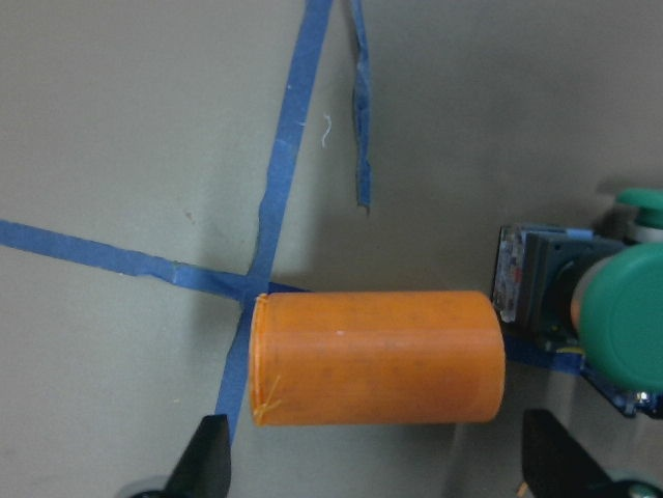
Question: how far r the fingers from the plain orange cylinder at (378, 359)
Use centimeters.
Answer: approximately 2.5 cm

